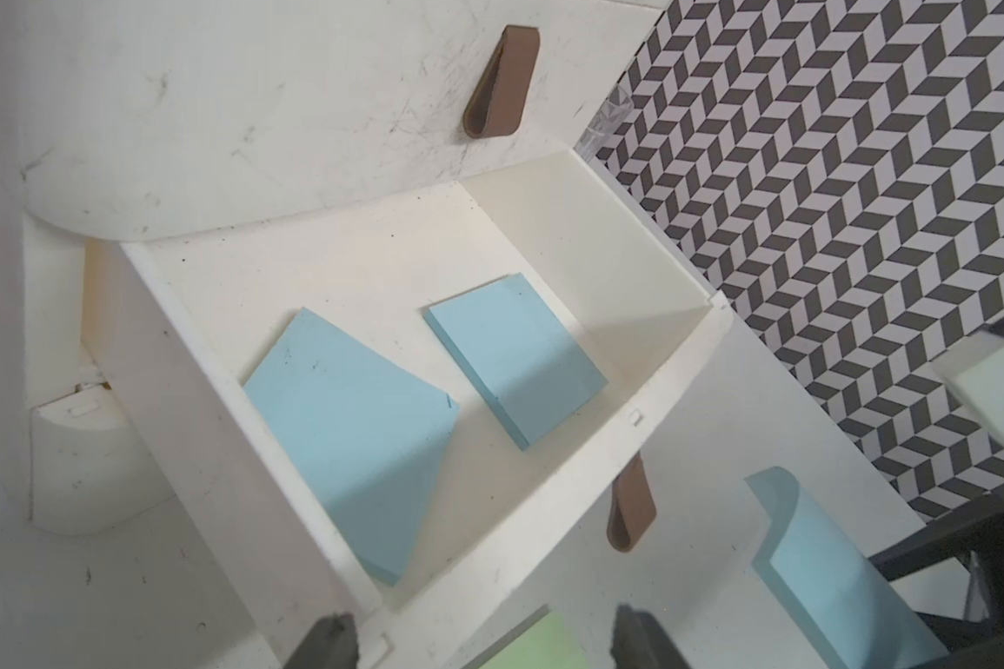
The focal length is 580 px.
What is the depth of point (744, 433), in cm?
52.0
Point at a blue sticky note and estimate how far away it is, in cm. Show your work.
Location: (501, 332)
Edges: (471, 290), (566, 418)
Apparent span = sqrt((566 - 471)**2 + (418 - 290)**2) = 159 px
True span ~ 7.3 cm
Depth = focal length * true span / apparent span = 580 * 7.3 / 159 = 26.6 cm
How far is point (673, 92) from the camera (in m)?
0.764
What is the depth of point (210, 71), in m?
0.126
